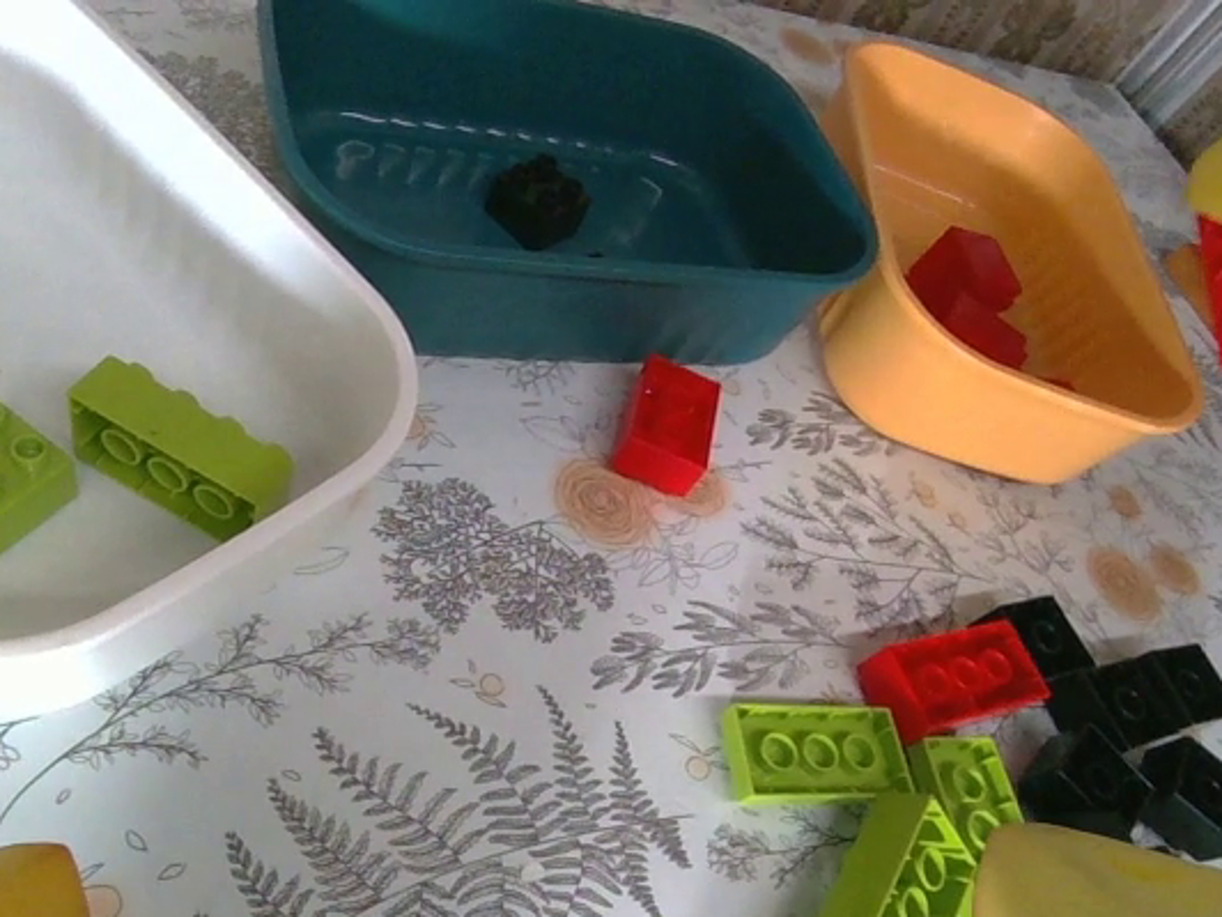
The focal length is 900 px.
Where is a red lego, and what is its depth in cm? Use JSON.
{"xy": [664, 442], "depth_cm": 33.1}
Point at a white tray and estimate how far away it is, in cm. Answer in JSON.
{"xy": [1, 207], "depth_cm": 31.4}
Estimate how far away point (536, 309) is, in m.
0.322
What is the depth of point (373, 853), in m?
0.247
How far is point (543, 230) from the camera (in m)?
0.385
